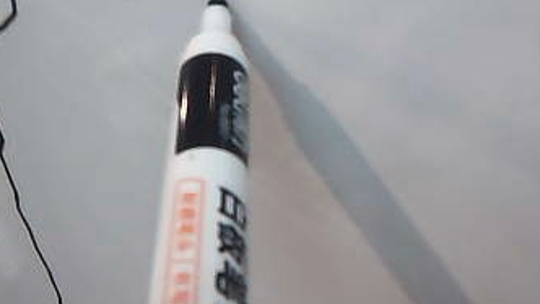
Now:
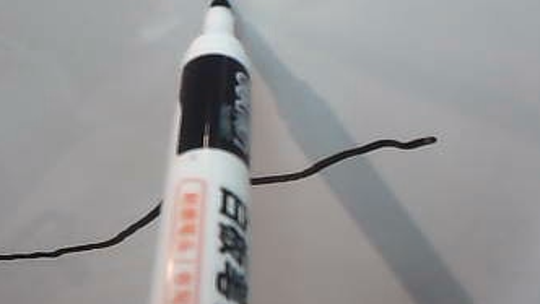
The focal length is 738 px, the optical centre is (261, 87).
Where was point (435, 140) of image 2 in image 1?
out of view
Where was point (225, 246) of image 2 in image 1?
on the gripper
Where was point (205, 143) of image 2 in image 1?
moved
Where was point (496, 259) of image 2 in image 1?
out of view
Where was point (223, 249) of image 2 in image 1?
on the gripper
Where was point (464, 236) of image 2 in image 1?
out of view
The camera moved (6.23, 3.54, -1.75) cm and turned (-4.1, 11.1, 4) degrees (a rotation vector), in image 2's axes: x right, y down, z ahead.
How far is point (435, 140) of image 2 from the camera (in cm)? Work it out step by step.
In image 1: out of view, so can't triangulate
Depth ~ 18.6 cm
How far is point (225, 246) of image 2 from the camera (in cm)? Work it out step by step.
In image 1: it moves with the camera, so can't triangulate
Depth ~ 10.9 cm
